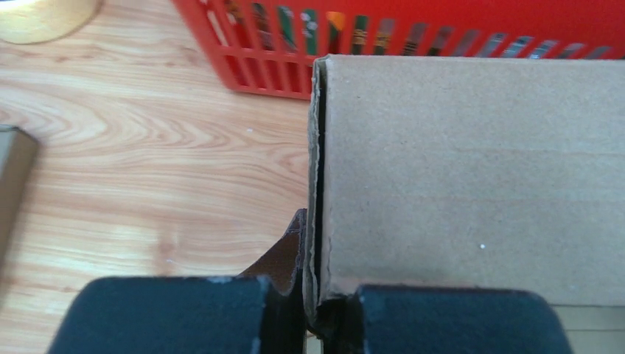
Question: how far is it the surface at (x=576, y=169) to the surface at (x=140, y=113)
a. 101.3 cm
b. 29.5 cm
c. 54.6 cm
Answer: b. 29.5 cm

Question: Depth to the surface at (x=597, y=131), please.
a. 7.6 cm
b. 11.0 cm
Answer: a. 7.6 cm

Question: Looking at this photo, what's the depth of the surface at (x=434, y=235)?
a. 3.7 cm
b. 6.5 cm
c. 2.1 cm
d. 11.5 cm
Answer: b. 6.5 cm

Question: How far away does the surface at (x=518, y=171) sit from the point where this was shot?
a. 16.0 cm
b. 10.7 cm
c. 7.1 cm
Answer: c. 7.1 cm

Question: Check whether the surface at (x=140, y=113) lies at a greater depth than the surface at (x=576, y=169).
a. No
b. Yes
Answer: b. Yes

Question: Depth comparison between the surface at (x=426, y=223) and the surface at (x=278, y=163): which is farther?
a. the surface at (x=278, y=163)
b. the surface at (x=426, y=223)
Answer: a. the surface at (x=278, y=163)

